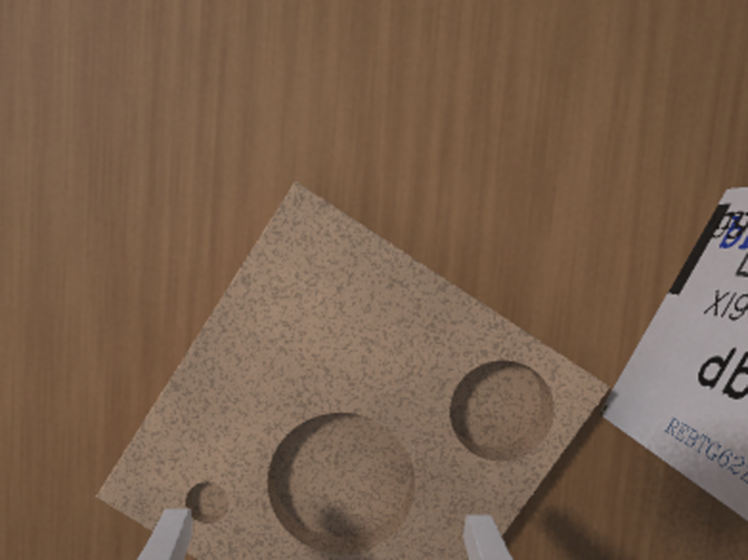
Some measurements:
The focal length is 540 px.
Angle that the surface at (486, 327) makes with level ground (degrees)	0
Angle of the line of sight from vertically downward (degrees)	6
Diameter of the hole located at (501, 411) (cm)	3
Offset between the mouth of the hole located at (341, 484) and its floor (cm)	1
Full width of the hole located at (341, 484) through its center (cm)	5
